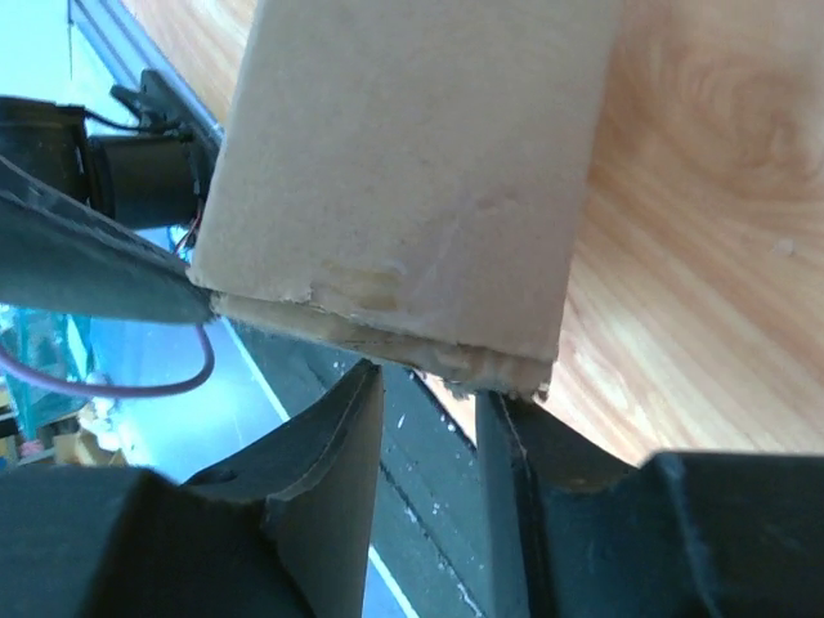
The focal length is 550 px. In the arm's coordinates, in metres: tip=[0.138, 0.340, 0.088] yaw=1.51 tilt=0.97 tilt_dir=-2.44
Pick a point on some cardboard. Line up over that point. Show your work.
Cardboard: at (397, 192)
Where the gripper would land: (562, 319)
Offset right in the picture ≈ 0.029 m (measured in the arm's xy plane; from this camera angle, the point appears left of the landing spot)
Offset up in the picture ≈ 0.050 m
Picture right, in the arm's axes = (cos(yaw), sin(yaw)) = (cos(1.51), sin(1.51)) = (0.061, 0.998)
Picture up, in the arm's axes = (-sin(yaw), cos(yaw)) = (-0.998, 0.061)
Move = offset right · picture right + offset up · picture up = 0.029 · (0.061, 0.998) + 0.050 · (-0.998, 0.061) = (-0.048, 0.032) m
New position = tip + move = (0.138, 0.340) + (-0.048, 0.032) = (0.090, 0.372) m
Length of the move = √((-0.048)² + 0.032²) = 0.058 m
Lined up to begin with (within 0.02 m)? 0.058 ≥ 0.02, so no
